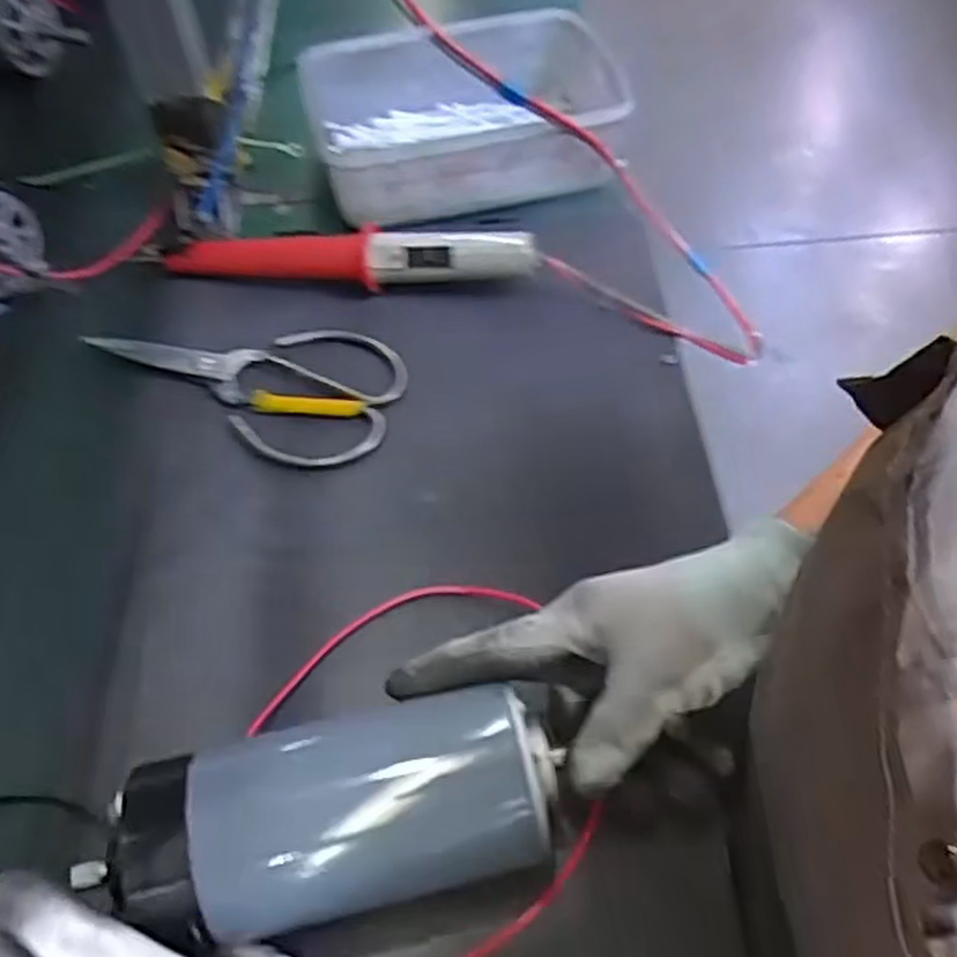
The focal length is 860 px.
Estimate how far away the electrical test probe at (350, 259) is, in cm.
58.0
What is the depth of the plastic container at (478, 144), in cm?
66.6
